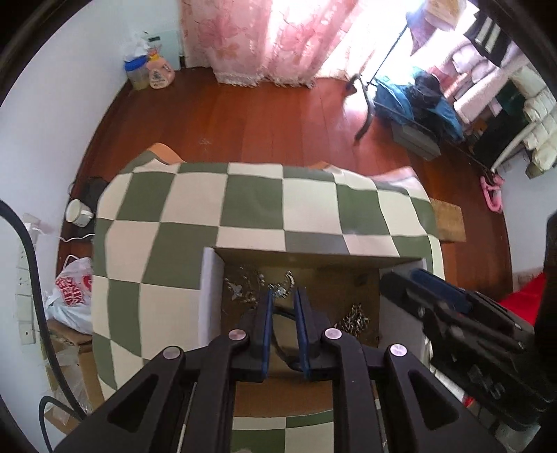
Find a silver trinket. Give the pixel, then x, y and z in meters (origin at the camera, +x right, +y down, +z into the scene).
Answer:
(279,291), at (-0.001, 0.052, 0.201)

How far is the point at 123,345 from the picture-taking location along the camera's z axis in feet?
0.565

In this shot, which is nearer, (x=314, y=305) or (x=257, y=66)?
(x=314, y=305)

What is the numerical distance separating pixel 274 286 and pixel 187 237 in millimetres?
111

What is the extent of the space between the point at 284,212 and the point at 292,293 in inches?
4.15

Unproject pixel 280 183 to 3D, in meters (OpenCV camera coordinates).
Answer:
(0.001, -0.072, 0.281)

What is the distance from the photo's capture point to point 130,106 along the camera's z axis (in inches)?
29.77

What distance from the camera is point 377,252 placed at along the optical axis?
0.829 ft

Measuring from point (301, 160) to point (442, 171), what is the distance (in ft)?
3.079

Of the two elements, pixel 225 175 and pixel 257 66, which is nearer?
pixel 225 175

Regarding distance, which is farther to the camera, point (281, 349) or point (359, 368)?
point (281, 349)

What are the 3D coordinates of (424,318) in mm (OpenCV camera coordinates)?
(84, 47, 96)

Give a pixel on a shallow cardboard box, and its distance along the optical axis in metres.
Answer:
[366,279], 0.217 metres

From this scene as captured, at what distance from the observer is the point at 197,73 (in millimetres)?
867

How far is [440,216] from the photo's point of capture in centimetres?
62.1

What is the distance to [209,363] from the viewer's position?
2.49 inches

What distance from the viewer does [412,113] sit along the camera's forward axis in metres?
0.800

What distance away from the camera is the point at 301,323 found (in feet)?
0.288

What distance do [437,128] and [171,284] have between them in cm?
131.5
